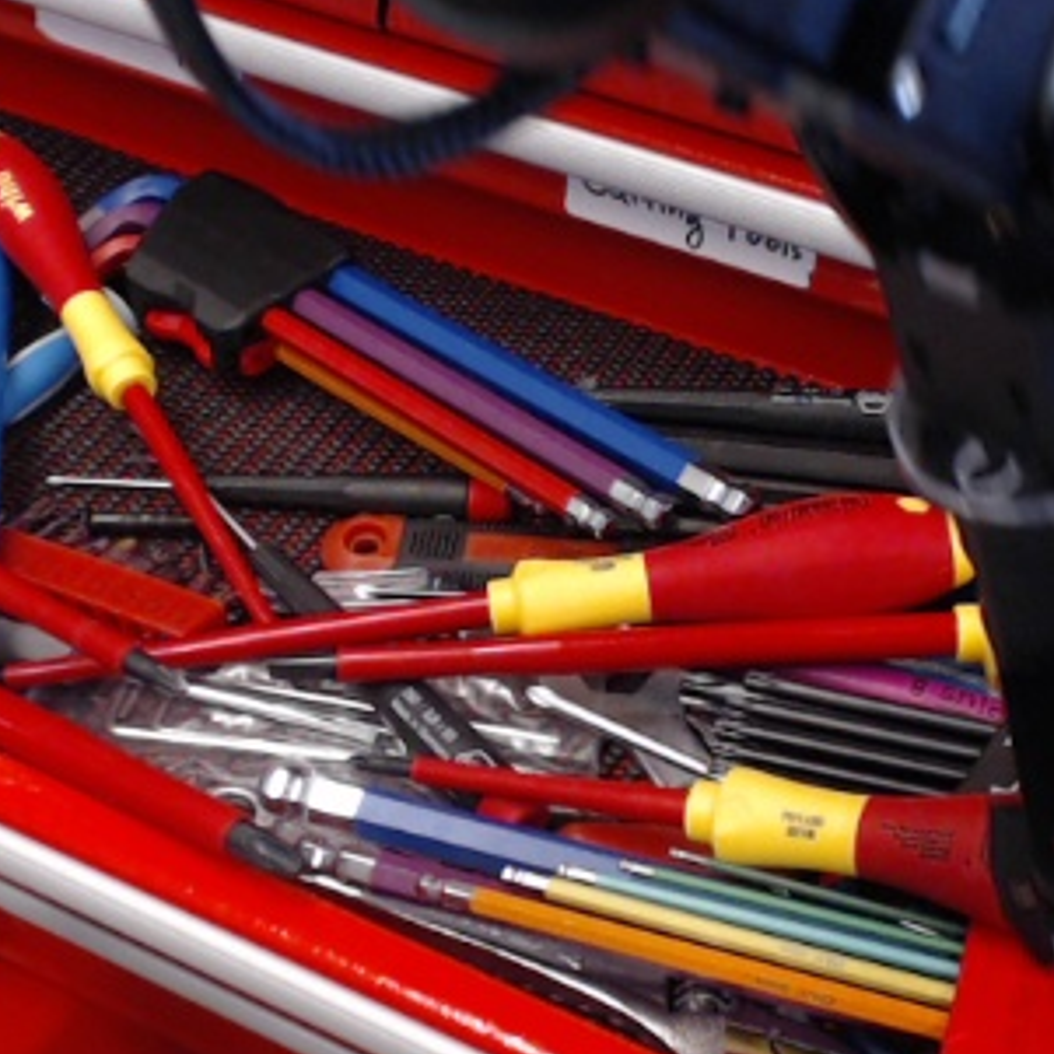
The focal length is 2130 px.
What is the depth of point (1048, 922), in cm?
32.4
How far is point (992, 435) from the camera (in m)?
0.279
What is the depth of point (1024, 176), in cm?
22.6
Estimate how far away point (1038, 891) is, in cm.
31.6
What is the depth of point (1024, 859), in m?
0.314
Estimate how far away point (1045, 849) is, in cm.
29.8
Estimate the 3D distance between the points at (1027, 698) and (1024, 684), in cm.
0.3
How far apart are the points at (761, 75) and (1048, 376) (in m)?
0.075
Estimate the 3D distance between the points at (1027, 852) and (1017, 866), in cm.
0.3
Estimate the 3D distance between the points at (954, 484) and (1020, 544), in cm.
1.5
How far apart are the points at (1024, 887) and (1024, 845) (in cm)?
0.6
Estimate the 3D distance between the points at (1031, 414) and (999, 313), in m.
0.018
